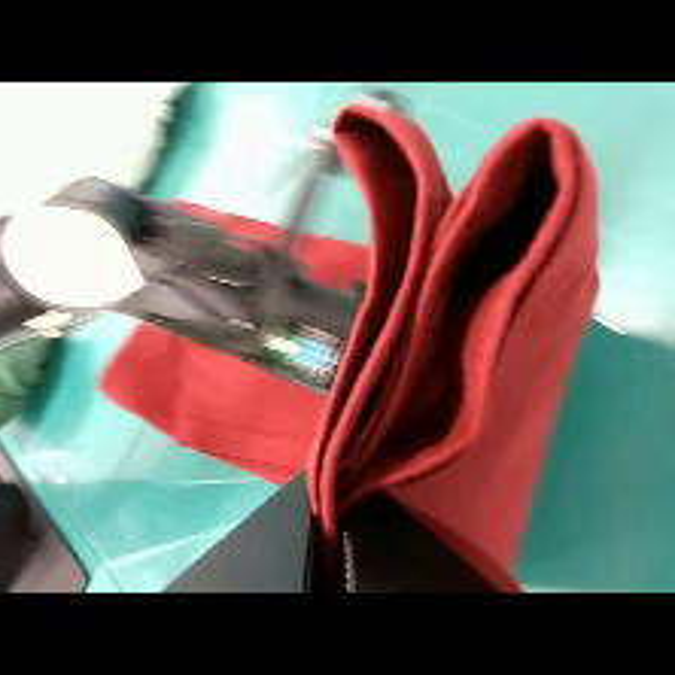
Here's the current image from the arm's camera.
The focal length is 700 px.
**Would you say the point at (603,135) or the point at (250,183) is farther from the camera?**
The point at (250,183).

**Which of the point at (667,357) and the point at (296,545) is at the greater distance from the camera?**
The point at (667,357).

**Looking at this photo, what's the depth of the point at (311,527)? Measure in m.**
0.130 m.

**How far back from the lens is the point at (308,551)? Measure in m.**
0.122 m.

**How far does the camera sit from the point at (238,500)? Measure in m.**
0.544 m.

**how far away is the point at (311,527) from the point at (238,500)
Measure in m.**
0.431 m.

**Distance between the point at (250,183) and the point at (296,545) please
Measure in m.**
0.508 m.

